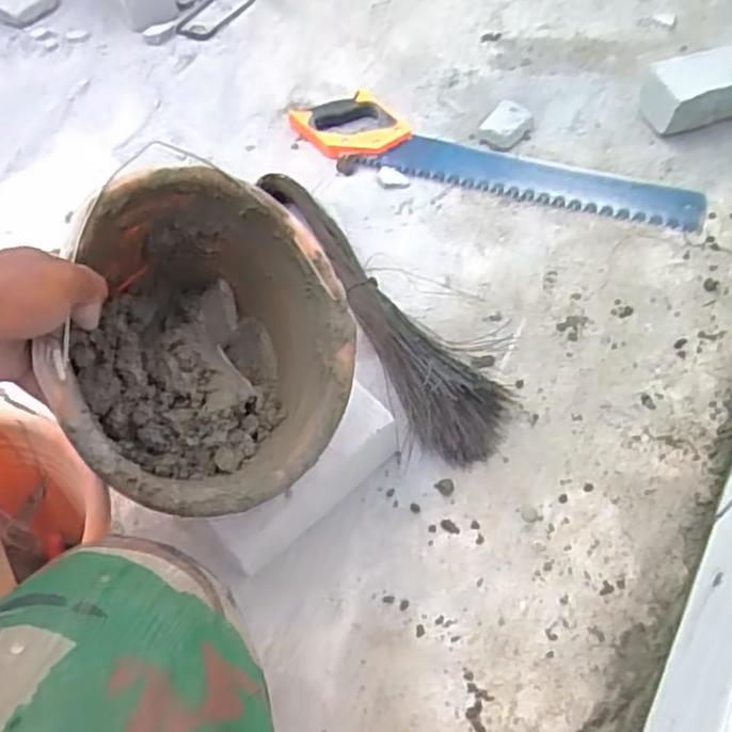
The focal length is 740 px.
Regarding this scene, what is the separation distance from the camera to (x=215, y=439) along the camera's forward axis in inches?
23.26

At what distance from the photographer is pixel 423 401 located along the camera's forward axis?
752 mm

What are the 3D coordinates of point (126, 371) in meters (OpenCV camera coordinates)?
(-0.191, 0.005, 0.590)

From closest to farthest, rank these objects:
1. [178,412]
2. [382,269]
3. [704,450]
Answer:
1. [178,412]
2. [704,450]
3. [382,269]

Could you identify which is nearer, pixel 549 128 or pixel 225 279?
pixel 225 279

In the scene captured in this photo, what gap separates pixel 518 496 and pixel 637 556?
0.400ft

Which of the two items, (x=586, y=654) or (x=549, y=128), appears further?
(x=549, y=128)

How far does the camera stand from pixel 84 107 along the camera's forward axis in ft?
3.762

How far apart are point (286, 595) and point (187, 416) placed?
0.213 metres

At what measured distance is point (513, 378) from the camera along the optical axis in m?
0.821

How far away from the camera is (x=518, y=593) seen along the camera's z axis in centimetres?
68.2

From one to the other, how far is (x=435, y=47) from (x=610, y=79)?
0.910 feet

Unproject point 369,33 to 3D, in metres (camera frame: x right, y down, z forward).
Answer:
(0.006, -0.550, 1.226)

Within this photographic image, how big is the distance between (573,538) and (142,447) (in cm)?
40.8

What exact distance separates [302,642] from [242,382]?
9.60 inches

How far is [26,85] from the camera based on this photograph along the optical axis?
1209 millimetres

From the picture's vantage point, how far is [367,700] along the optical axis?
639mm

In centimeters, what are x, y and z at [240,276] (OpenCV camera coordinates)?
(-11.4, -8.1, 67.6)

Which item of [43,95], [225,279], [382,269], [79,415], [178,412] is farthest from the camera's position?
[43,95]

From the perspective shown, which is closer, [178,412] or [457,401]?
[178,412]

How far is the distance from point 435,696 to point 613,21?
109.8 cm

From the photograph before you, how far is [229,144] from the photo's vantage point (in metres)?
1.071

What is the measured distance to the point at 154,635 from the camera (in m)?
0.390
